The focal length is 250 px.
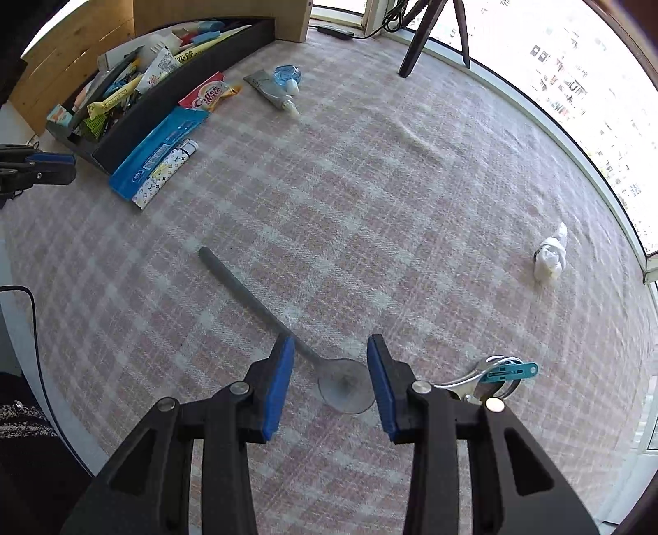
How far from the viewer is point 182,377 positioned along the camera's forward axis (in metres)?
0.143

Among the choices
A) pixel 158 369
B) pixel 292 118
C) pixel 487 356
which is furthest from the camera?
pixel 292 118

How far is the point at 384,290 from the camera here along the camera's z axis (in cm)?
17.3

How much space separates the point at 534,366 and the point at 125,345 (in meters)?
0.317

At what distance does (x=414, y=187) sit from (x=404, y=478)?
0.775 feet

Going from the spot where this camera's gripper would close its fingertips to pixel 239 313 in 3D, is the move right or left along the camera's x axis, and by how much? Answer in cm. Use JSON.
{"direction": "left", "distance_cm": 6.2}

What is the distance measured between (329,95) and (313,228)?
0.164 metres

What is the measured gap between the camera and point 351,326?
0.164m

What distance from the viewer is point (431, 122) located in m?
0.227

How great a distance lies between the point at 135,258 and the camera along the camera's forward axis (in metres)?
0.159

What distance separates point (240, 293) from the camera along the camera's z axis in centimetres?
16.2

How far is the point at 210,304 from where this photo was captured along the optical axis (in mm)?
159

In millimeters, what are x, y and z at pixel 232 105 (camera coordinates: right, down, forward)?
(-102, -176, 207)

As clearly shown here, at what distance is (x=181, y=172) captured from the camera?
0.182 metres

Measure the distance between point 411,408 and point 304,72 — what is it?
0.333m

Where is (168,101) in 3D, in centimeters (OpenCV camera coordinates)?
(-18.7, -19.8, 19.5)

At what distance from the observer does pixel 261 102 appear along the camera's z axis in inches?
8.29

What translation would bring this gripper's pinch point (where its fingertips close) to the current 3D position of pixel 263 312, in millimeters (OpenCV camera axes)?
(-45, -11, 31)

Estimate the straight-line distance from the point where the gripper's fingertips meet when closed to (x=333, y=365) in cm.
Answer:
3.5

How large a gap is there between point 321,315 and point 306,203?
0.084 m

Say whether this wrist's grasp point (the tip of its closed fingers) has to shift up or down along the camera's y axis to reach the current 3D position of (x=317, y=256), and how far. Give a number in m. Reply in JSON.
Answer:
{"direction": "up", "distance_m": 0.048}

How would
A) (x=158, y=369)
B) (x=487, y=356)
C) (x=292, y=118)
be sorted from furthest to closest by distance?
(x=292, y=118)
(x=487, y=356)
(x=158, y=369)

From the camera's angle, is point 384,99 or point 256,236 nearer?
point 256,236

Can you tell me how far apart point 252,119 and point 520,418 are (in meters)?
0.383

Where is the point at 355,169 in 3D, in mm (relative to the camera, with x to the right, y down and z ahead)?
(21, -86, 196)

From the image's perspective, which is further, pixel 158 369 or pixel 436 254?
pixel 436 254

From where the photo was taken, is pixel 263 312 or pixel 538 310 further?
pixel 538 310
